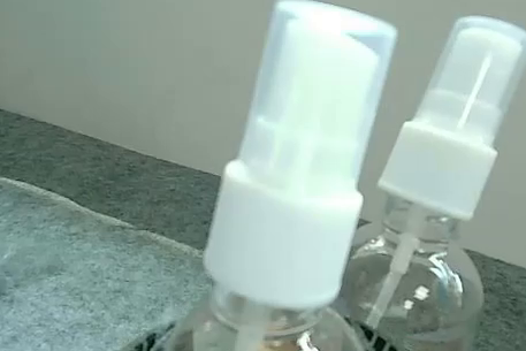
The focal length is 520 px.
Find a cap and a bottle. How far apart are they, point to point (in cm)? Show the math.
Cap: pixel (441, 160), depth: about 10.6 cm
Bottle: pixel (411, 287), depth: about 12.1 cm
Difference in the image plane: about 2.7 cm
Depth difference = 12.1 - 10.6 = 1.5 cm
Total distance = sqrt(difference in the image plane^2 + depth difference^2) = sqrt(2.7^2 + 1.5^2) = 3.1 cm
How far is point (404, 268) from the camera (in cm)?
12.0
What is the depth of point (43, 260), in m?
0.275
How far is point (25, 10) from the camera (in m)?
0.413
